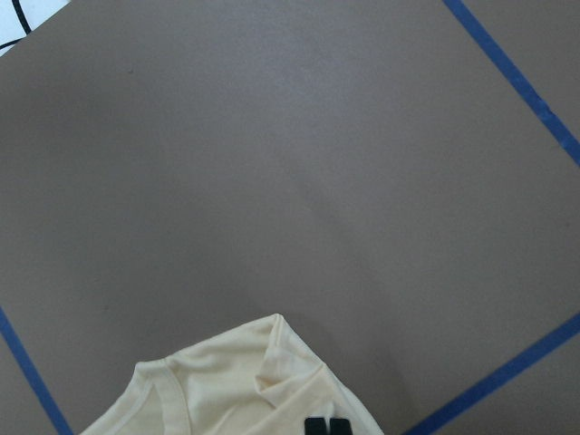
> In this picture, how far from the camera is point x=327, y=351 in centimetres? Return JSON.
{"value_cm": 28.1}
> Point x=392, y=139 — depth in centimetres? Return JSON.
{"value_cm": 28.9}
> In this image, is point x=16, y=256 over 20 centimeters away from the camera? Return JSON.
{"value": true}
